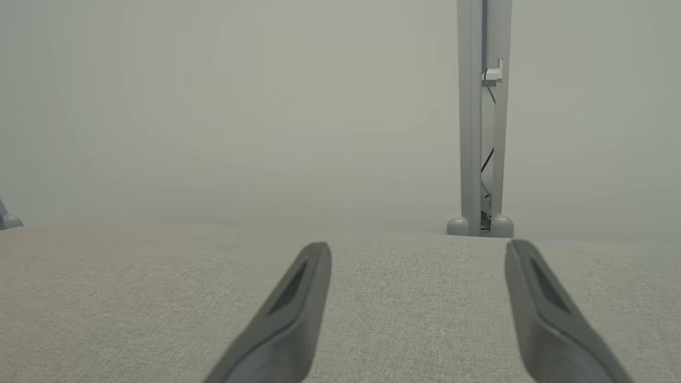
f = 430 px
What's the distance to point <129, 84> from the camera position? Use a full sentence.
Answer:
The distance from the camera to point <129, 84> is 32.4 inches.
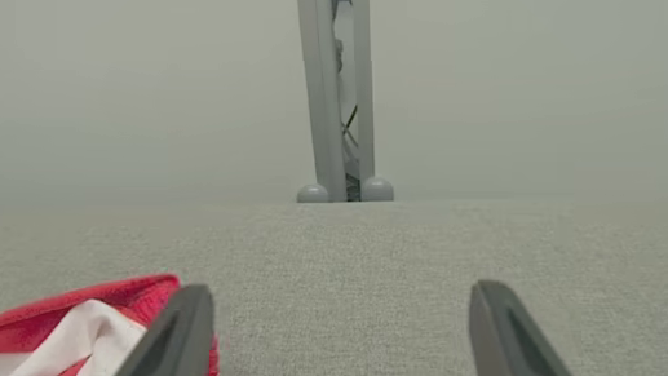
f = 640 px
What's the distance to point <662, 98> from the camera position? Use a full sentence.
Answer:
The distance from the camera to point <662, 98> is 27.7 inches.
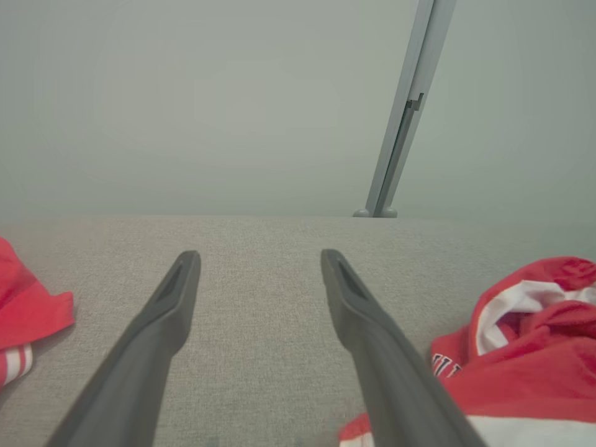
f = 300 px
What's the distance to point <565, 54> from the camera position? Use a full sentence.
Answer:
The distance from the camera to point <565, 54> is 26.5 inches.
